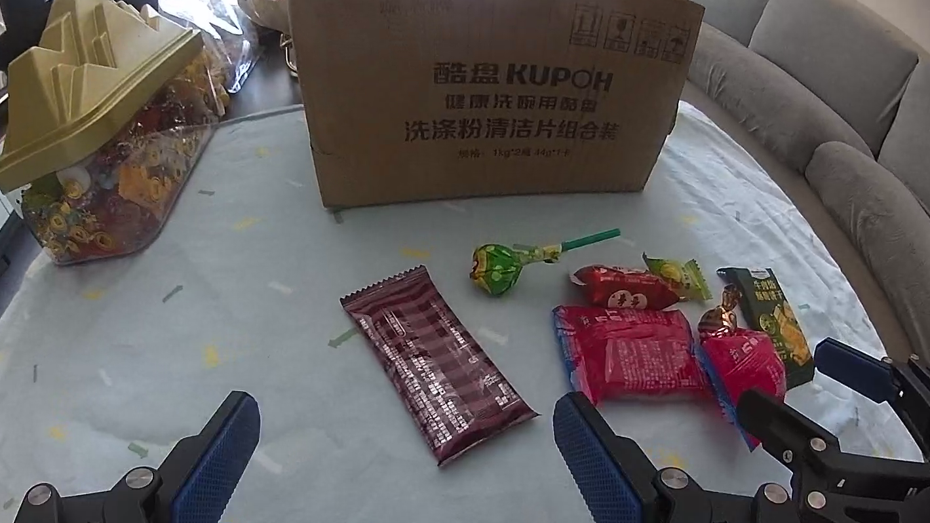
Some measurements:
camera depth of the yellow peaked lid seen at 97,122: 16.3 cm
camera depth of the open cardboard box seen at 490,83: 18.6 cm
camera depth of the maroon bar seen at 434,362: 17.0 cm
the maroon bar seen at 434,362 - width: 4.1 cm
